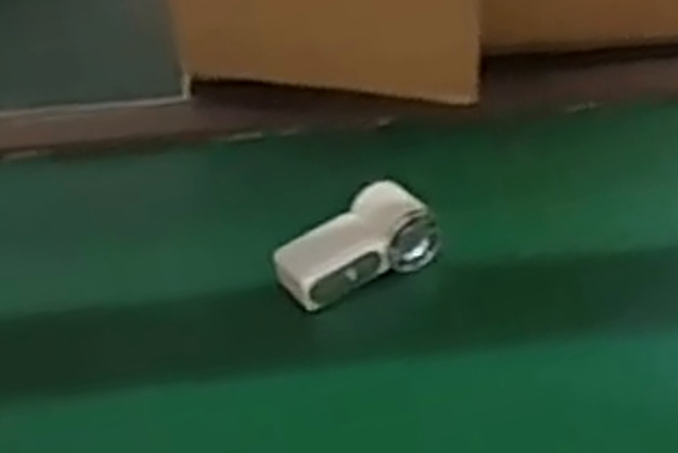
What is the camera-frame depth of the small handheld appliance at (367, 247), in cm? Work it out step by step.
Edge pixels: (292, 299), (425, 205)
True size across the line of sight ≈ 9.6 cm
Size in the image = √((425 − 292)² + (299 − 205)²) = 163 px
Focal length ≈ 1300 px
Distance from the camera = focal length × true size / size in the image = 1300 × 9.6 / 163 = 76.6 cm
